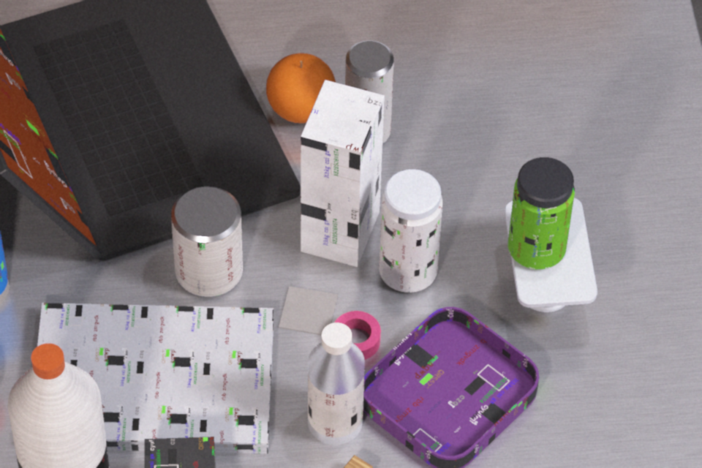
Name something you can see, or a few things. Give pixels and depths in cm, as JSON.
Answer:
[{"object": "jar", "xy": [410, 230], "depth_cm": 264.8}, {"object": "box", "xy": [341, 172], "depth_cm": 263.7}]

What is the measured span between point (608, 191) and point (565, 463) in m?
0.360

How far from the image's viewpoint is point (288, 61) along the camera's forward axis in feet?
9.329

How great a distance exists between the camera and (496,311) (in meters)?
2.735

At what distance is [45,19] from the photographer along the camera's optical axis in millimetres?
2952

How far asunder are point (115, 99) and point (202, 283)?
287 millimetres

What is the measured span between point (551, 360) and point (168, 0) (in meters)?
0.655

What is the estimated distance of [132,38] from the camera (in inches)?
115.58

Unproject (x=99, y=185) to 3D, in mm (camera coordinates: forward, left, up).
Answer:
(2810, 280, 54)

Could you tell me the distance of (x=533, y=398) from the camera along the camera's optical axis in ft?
8.739

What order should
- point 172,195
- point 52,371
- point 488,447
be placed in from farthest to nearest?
point 172,195 → point 488,447 → point 52,371

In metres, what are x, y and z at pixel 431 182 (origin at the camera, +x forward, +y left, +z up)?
(2.650, -0.085, 0.054)

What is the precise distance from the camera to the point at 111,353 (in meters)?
2.672

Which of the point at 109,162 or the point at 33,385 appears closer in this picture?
the point at 33,385

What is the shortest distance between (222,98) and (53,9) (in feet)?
0.790

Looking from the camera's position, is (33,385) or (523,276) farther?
(523,276)

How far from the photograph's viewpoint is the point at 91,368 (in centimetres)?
266.1

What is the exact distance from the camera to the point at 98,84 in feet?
9.497
